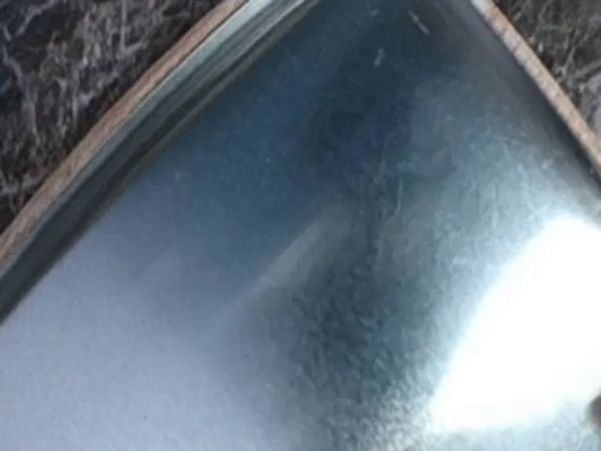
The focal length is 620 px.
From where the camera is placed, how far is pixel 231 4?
10.0 centimetres

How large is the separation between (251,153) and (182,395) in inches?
1.97

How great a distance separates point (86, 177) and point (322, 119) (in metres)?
0.045

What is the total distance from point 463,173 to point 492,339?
3.2cm

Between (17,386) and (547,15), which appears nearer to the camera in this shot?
(547,15)

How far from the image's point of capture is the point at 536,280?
11.0 centimetres

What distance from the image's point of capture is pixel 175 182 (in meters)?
0.116

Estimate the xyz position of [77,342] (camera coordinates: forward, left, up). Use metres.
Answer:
(0.123, 0.047, -0.023)

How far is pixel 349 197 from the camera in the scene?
0.370 feet

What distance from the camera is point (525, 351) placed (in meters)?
0.112

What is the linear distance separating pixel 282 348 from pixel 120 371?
3.5cm

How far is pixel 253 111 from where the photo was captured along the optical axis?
0.113 m

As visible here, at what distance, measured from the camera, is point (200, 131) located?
4.51 inches

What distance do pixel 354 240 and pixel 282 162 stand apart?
0.019 m

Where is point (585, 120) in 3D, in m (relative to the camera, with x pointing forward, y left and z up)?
(0.107, -0.053, 0.021)

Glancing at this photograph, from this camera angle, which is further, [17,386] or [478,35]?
[17,386]

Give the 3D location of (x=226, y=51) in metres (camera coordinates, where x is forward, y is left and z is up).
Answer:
(0.110, 0.014, 0.031)

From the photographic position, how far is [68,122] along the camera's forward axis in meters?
0.119

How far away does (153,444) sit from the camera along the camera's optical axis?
12.4 centimetres

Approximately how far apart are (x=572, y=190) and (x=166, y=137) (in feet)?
0.249
